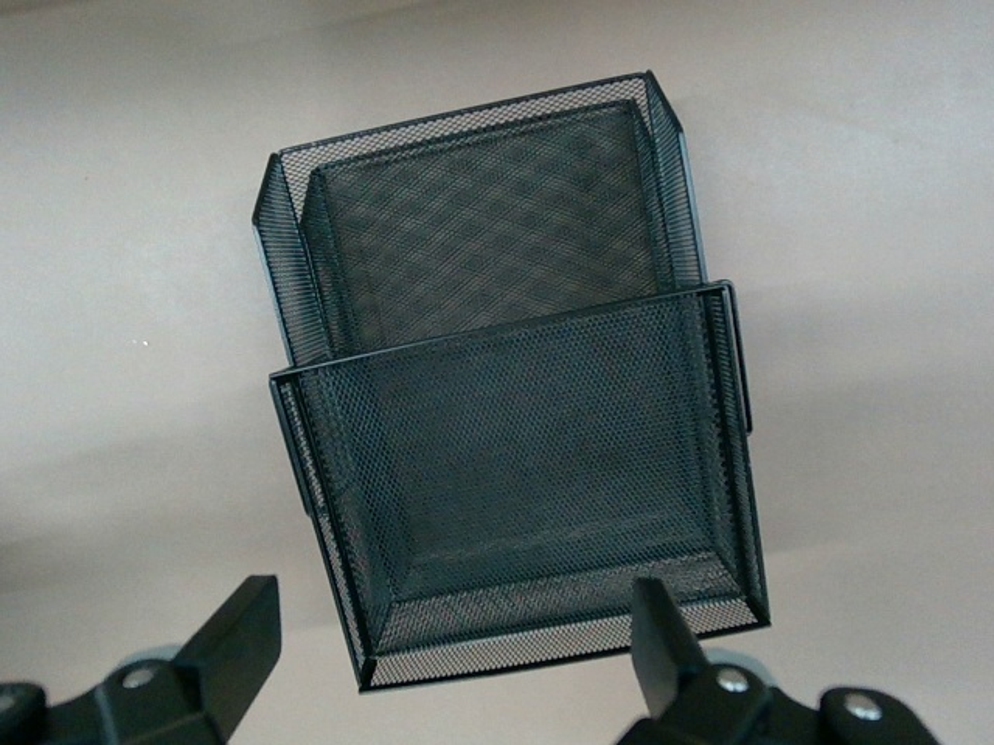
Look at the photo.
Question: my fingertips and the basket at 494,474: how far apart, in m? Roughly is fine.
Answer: Approximately 0.32 meters.

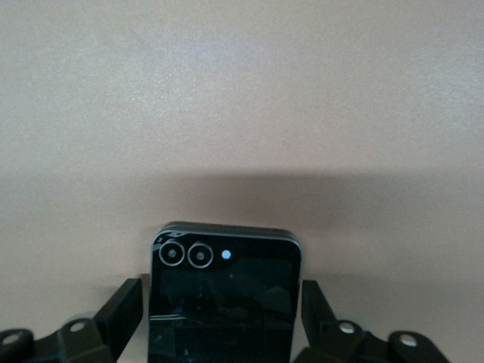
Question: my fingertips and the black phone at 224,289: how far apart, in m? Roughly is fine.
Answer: Approximately 0.03 meters.

